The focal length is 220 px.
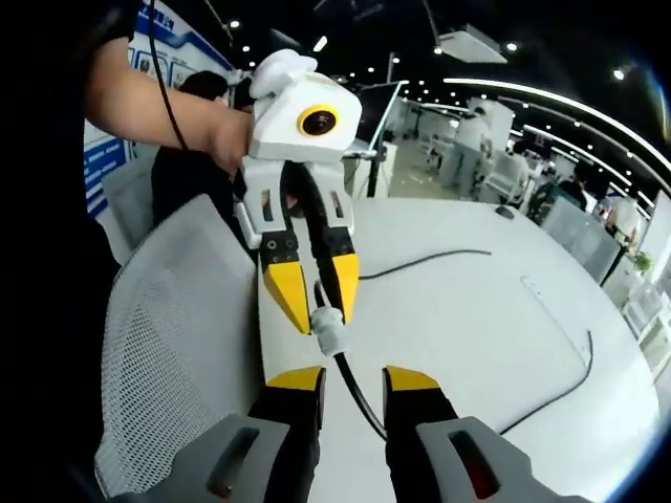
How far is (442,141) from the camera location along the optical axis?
3520 millimetres

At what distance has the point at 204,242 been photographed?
10.70 inches

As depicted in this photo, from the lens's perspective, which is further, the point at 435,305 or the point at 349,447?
the point at 435,305

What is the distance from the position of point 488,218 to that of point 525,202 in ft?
7.80

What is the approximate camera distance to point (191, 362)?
6.70 inches

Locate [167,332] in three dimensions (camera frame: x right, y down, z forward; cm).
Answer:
(-17.7, 7.1, 15.9)

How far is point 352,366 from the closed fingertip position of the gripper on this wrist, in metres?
0.15

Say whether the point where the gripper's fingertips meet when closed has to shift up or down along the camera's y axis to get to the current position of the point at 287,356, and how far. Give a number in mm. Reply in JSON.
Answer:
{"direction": "down", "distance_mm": 59}

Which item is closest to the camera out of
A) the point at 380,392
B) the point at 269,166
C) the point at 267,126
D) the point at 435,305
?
the point at 267,126

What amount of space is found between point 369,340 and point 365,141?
56.8 centimetres

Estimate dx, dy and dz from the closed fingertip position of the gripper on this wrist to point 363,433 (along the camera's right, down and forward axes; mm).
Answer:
(15, 124, 61)

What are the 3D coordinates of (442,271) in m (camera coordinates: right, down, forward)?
(0.198, 0.023, 0.423)

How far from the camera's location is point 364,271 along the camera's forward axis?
15.74 inches

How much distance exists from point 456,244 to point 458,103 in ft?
18.53

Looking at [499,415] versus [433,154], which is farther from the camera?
[433,154]

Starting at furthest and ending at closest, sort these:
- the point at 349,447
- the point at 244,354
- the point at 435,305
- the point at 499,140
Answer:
1. the point at 499,140
2. the point at 435,305
3. the point at 244,354
4. the point at 349,447

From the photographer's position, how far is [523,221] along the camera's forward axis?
31.04 inches

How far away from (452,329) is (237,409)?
319mm

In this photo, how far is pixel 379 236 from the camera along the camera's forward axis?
1.650 ft

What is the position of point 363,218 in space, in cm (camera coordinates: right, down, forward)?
(4.5, -10.9, 56.4)

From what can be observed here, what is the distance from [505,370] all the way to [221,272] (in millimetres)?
458

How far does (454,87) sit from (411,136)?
183.9cm

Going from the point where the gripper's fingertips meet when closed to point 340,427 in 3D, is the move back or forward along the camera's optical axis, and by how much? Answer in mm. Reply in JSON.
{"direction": "forward", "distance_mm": 65}

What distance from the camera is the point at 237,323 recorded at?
0.914 feet

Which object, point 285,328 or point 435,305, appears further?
point 435,305

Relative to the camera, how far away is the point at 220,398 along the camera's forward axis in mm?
177

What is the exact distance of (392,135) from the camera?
15.288ft
